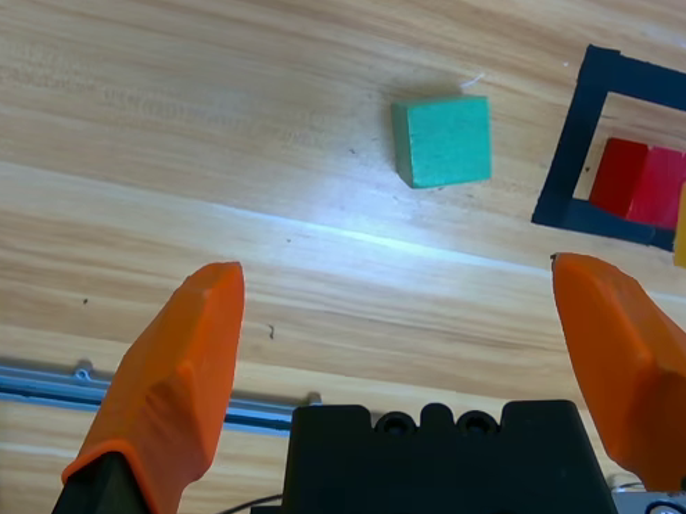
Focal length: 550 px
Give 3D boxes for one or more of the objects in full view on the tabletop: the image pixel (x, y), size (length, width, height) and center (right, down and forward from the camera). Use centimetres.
- green cube: [438, 142]; [4.4, 4.1, 4.1]; [4.7, -6.2, 27.7] cm

